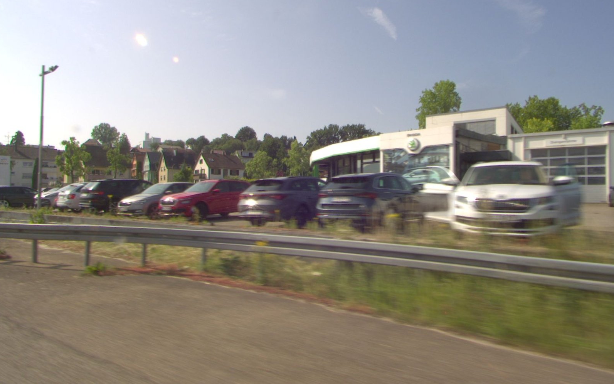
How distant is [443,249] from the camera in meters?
5.51

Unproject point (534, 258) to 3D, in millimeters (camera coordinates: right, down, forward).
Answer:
(3140, 880, 5225)

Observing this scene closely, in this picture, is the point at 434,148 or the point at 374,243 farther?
the point at 434,148

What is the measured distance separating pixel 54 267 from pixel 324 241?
5529 mm

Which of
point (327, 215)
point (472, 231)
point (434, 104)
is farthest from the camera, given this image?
point (434, 104)

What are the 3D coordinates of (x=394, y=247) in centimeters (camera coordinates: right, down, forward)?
(127, 78, 550)

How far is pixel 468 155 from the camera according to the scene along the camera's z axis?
25773 mm

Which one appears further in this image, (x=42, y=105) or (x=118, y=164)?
(x=118, y=164)

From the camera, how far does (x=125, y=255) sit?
30.0 ft

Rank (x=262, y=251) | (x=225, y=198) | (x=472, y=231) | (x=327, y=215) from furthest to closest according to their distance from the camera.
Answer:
1. (x=225, y=198)
2. (x=327, y=215)
3. (x=262, y=251)
4. (x=472, y=231)

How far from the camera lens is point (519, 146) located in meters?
25.2

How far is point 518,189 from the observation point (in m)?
6.72

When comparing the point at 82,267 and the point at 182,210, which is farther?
the point at 182,210

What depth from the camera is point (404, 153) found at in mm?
24671

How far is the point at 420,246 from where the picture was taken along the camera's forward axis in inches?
229

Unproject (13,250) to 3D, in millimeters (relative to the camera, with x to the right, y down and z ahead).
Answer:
(-7478, 1437, 9740)

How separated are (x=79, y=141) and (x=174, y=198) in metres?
78.5

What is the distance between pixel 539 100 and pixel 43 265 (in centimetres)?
8091

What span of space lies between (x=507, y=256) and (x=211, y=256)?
5539 mm

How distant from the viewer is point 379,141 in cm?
2625

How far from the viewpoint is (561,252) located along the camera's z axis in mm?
4459

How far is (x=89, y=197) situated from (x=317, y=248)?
14.4m

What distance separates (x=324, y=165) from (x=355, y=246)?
4036 centimetres
